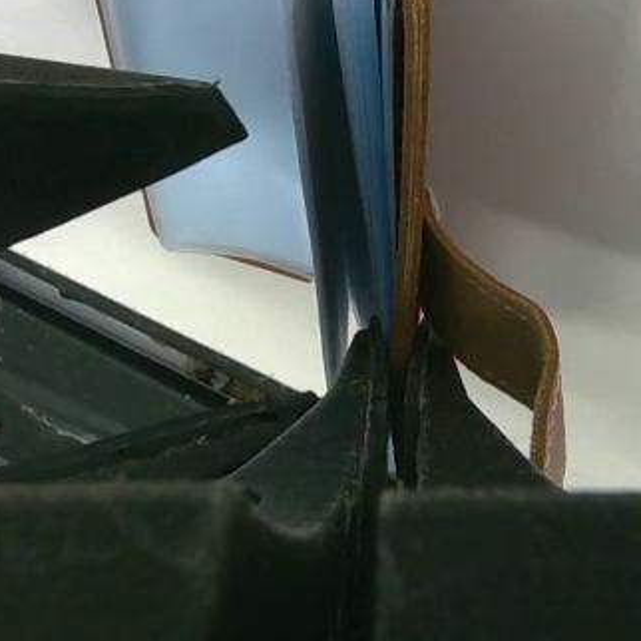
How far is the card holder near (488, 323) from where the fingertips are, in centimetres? That's about 3.5 cm.
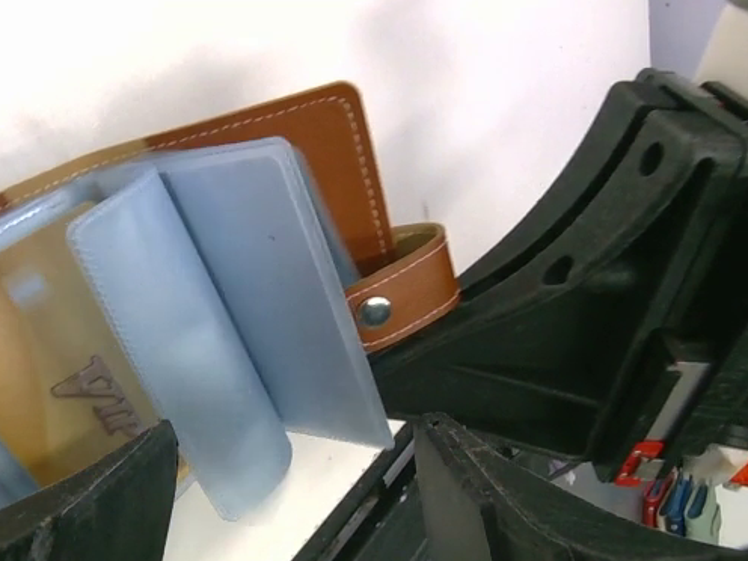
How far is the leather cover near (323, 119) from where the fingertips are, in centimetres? That's about 7.5 cm.
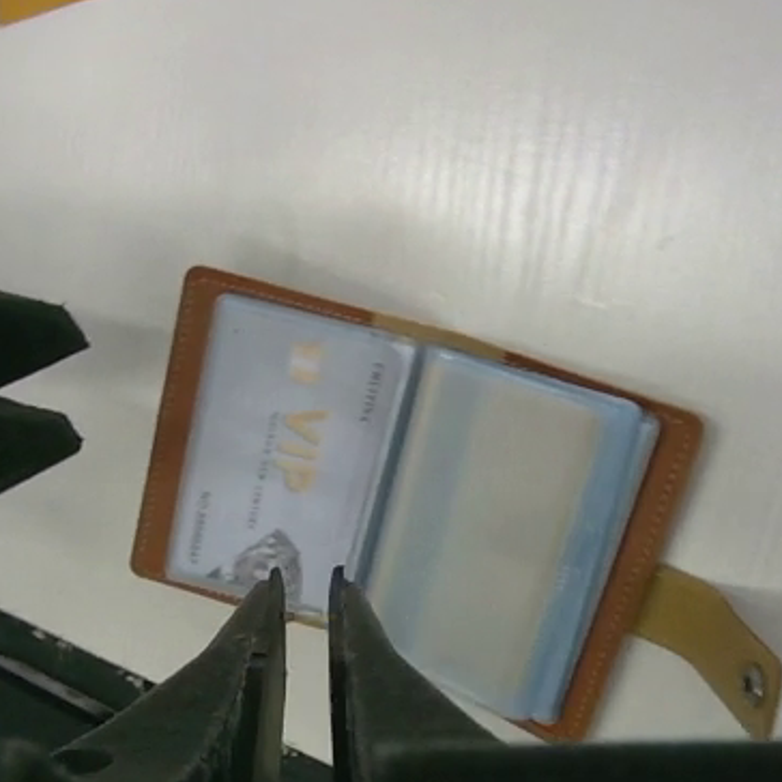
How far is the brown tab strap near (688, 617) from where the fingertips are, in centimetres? That's about 12.2 cm.
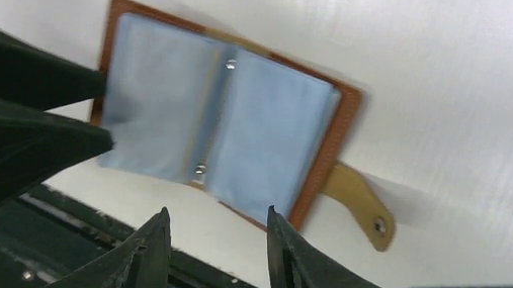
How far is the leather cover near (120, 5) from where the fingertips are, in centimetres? That's about 16.0 cm.
